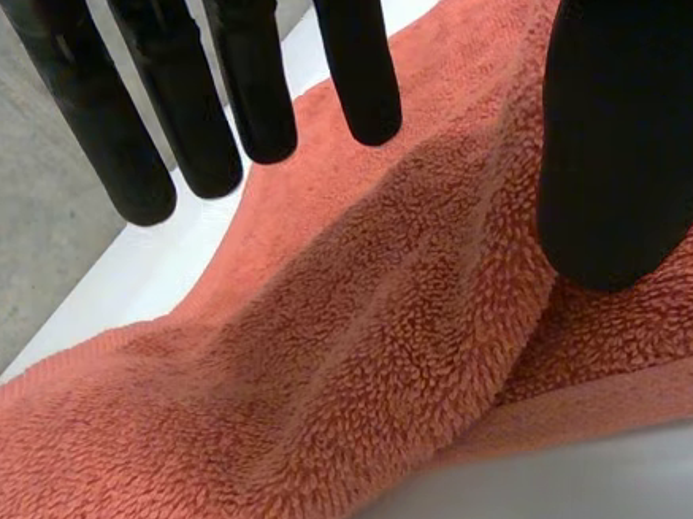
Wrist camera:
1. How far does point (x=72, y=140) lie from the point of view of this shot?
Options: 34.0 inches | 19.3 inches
19.3 inches
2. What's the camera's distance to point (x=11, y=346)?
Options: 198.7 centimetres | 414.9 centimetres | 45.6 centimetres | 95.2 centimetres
45.6 centimetres
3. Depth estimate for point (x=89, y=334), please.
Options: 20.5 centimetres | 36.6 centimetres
36.6 centimetres
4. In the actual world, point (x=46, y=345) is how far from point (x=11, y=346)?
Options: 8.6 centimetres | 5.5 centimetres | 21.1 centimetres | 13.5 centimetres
5.5 centimetres
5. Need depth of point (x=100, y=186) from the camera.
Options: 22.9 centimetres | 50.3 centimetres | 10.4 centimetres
50.3 centimetres
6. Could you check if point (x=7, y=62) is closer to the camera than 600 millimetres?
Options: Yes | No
Yes
